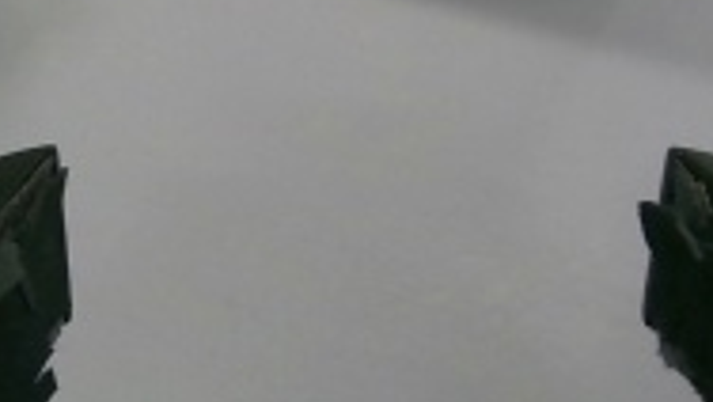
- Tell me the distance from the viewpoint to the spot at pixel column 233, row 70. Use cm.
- Estimated at 23.8 cm.
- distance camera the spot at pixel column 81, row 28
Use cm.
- Roughly 25.1 cm from the viewpoint.
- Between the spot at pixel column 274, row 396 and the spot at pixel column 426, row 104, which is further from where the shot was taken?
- The spot at pixel column 426, row 104 is further away.
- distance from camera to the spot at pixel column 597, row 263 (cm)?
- Maybe 20.0 cm.
